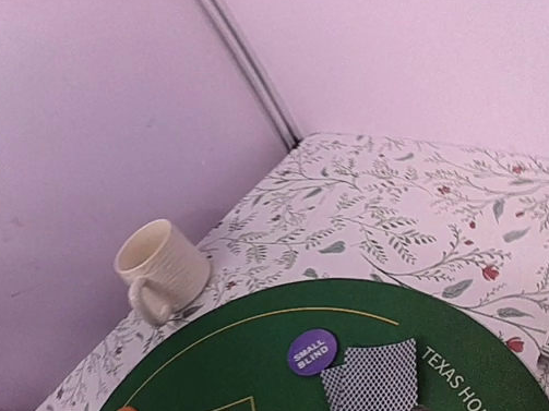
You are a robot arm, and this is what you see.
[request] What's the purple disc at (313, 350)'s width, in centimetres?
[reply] around 4.7 centimetres
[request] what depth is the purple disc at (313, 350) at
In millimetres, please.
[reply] around 315 millimetres
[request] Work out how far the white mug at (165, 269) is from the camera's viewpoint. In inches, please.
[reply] around 17.1 inches
